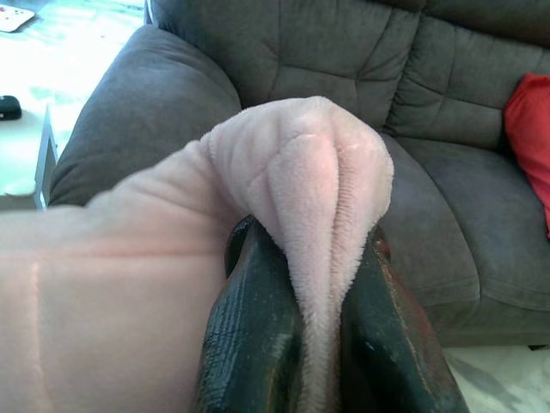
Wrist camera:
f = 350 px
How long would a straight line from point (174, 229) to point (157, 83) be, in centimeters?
53.8 cm
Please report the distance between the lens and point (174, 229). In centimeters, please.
11.3 cm
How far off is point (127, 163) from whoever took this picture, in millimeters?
414 mm
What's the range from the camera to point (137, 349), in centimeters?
8.9 cm
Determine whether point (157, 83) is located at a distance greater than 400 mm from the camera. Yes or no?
yes
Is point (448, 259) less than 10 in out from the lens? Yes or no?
no
